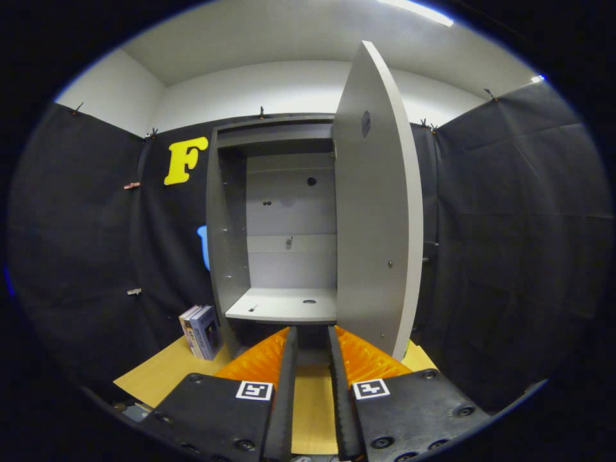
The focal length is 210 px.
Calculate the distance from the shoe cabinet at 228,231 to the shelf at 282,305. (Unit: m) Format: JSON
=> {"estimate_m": 0.306}
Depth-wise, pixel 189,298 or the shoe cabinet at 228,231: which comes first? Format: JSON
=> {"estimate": "shoe cabinet at 228,231"}
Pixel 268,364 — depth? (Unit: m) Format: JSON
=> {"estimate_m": 0.087}
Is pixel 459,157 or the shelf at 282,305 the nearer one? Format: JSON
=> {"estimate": "shelf at 282,305"}
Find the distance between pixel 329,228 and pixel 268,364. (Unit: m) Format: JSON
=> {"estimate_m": 0.708}
